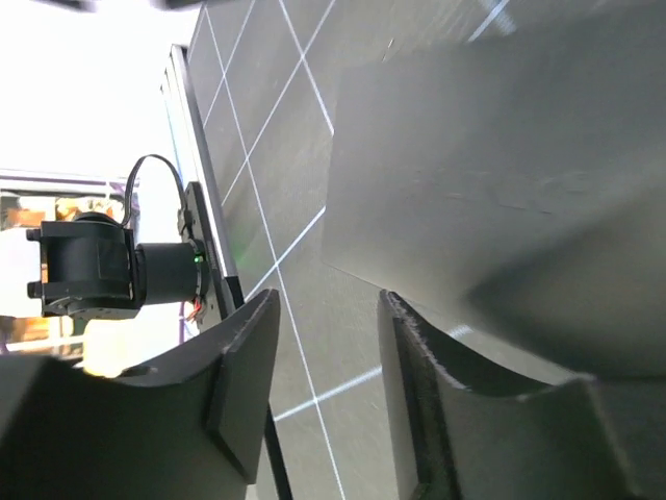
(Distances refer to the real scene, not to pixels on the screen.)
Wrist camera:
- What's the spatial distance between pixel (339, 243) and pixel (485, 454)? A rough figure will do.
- Approximately 0.19 m.
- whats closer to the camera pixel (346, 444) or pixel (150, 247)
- That would be pixel (346, 444).
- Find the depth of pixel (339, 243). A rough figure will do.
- Somewhere near 0.25 m.
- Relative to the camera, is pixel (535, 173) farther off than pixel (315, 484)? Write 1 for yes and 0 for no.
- 0
